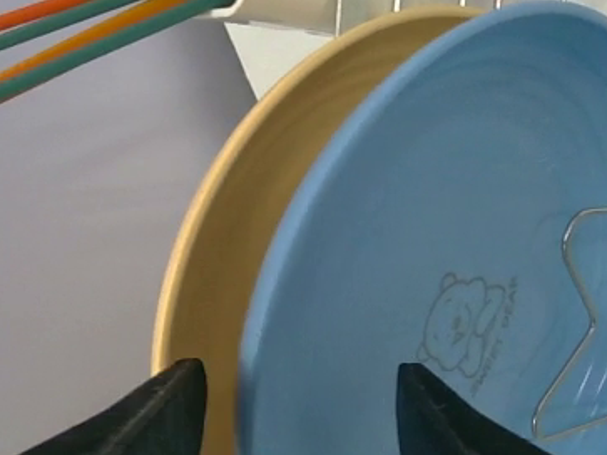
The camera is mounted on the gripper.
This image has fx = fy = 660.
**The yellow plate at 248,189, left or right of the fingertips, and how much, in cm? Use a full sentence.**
The lateral shift required before the jaws line up with the yellow plate at 248,189 is 1.3 centimetres left.

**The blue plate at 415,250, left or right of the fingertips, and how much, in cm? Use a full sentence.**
The lateral shift required before the jaws line up with the blue plate at 415,250 is 3.2 centimetres right.

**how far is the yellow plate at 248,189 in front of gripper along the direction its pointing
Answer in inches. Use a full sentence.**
The axial distance from the jaws to the yellow plate at 248,189 is 1.6 inches.

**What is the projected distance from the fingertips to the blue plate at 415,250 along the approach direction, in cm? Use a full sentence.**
The forward distance from the fingertips along the gripper's pointing direction to the blue plate at 415,250 is 5.1 centimetres.

